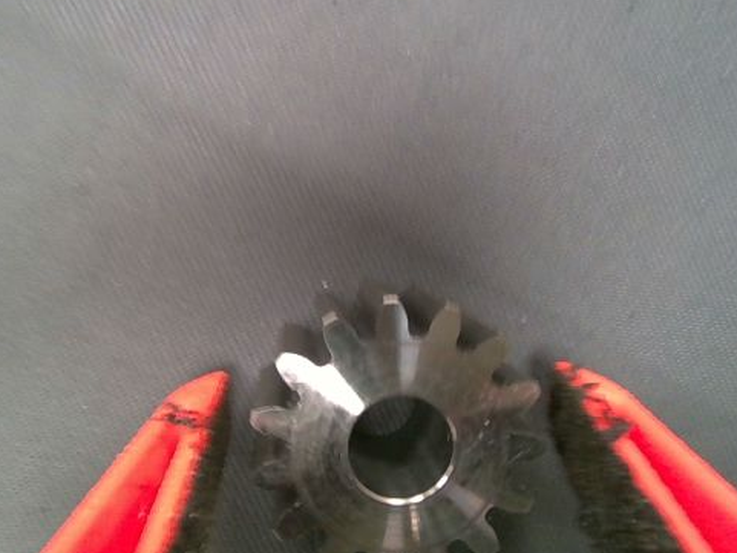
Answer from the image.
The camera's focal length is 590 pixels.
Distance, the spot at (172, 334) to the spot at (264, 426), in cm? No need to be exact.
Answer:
3 centimeters
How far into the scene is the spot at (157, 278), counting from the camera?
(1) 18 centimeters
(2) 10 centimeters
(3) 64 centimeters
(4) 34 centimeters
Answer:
2
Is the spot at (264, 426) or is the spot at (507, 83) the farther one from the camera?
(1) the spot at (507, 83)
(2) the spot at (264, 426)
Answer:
1
